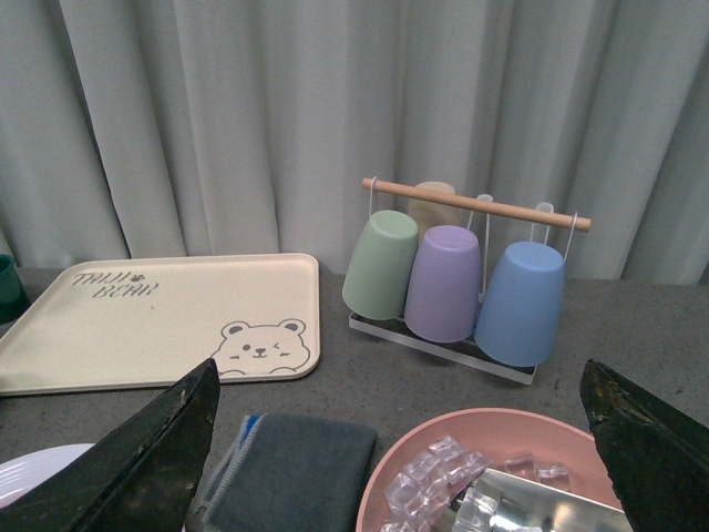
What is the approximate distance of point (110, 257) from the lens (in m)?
0.687

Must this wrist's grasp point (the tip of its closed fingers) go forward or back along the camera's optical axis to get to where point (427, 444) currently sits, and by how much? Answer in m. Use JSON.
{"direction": "forward", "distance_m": 0.229}

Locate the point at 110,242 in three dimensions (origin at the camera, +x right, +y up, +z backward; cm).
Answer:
(-37.4, 4.5, -67.0)

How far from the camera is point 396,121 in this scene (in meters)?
0.601

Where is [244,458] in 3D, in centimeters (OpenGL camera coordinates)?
(-9.6, -16.3, -38.2)

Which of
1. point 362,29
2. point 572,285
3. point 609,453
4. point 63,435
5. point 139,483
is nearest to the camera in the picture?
point 139,483

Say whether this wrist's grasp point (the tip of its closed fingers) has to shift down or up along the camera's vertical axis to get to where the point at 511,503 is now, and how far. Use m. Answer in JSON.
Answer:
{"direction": "down", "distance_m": 0.135}

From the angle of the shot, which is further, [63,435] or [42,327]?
[42,327]

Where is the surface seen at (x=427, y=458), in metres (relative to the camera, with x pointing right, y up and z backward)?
(0.053, -0.137, -0.322)

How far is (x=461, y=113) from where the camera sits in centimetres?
56.3

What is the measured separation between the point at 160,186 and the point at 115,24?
20.2cm

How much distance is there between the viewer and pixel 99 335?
1.814ft

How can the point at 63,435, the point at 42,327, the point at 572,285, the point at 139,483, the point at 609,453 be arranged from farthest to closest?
the point at 572,285
the point at 42,327
the point at 63,435
the point at 609,453
the point at 139,483

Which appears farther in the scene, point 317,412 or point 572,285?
point 572,285

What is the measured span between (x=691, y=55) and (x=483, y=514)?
22.17 inches

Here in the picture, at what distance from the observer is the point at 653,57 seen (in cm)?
53.4

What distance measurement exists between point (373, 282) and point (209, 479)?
24.2cm

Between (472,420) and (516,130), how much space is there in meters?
0.438

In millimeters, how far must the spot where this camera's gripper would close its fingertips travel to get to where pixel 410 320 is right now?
380

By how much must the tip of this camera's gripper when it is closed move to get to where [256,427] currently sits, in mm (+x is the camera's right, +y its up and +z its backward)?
(-98, -120, -301)

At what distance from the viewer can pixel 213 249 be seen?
69.2 cm

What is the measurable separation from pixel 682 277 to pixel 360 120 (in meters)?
0.546

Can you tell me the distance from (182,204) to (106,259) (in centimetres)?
15.7

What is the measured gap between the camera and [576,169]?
64.1 centimetres

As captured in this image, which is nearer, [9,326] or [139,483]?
[139,483]

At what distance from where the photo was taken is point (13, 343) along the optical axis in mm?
540

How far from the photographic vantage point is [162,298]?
619 millimetres
